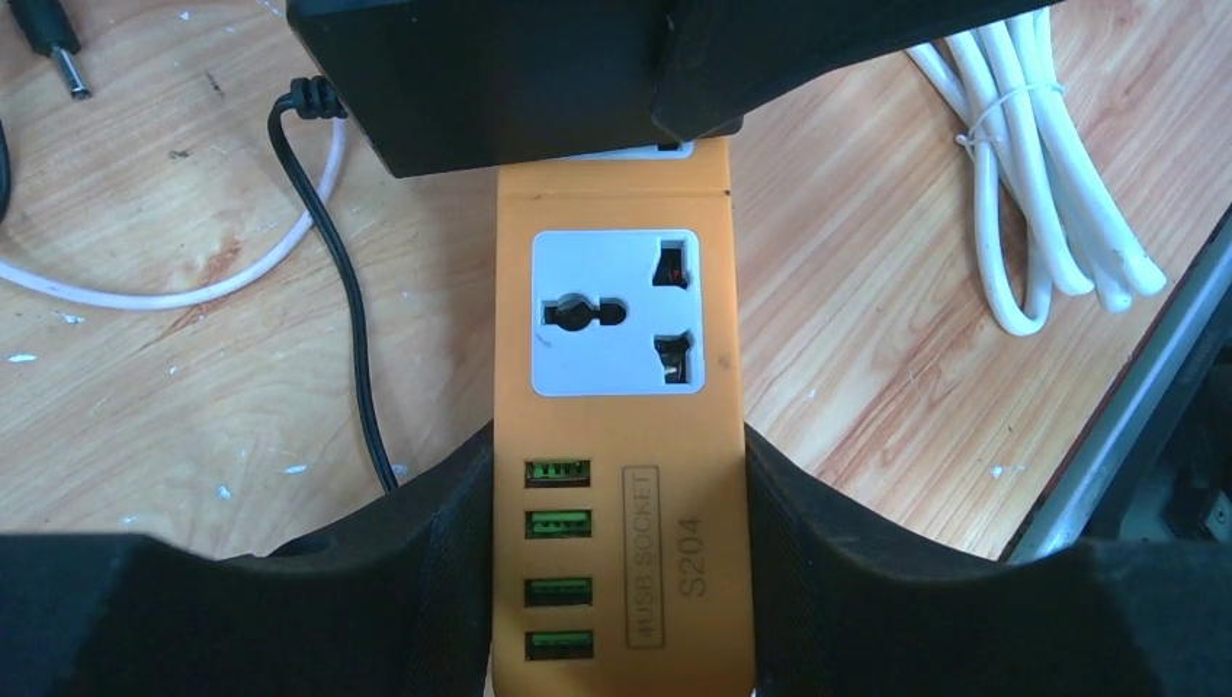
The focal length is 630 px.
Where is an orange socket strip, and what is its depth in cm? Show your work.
Pixel: (622, 584)
Endpoints: (494, 418), (741, 418)
Apparent size = 741 - 494 = 247 px
True size ≈ 4.7 cm
Distance from the camera = focal length * true size / apparent size = 630 * 4.7 / 247 = 12.0 cm
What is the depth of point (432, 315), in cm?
15.2
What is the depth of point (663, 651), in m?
0.115
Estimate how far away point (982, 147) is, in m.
0.222
